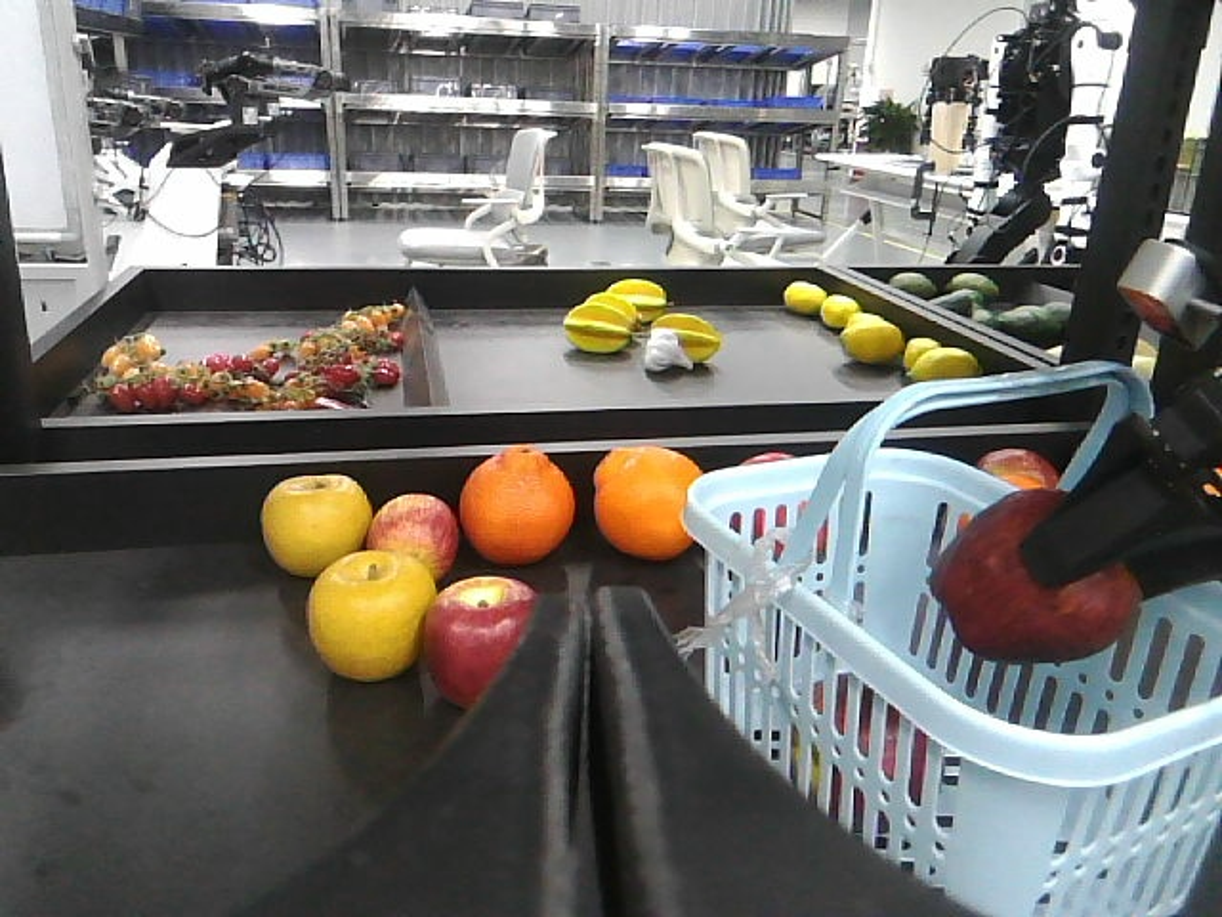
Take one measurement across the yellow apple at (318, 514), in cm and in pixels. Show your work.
Actual size ≈ 7.9 cm
Endpoints: (268, 547), (360, 489)
Apparent size = √((360 - 268)² + (547 - 489)²) = 109 px
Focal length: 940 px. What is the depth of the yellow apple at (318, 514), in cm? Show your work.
Distance = focal length · actual size / apparent size = 940 · 7.9 / 109 = 68.1 cm
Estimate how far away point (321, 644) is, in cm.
59.7
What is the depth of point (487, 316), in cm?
155.0
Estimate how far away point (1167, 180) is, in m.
0.890
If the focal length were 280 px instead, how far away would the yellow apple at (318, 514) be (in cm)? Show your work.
Distance = focal length · actual size / apparent size = 280 · 7.9 / 109 = 20.3 cm
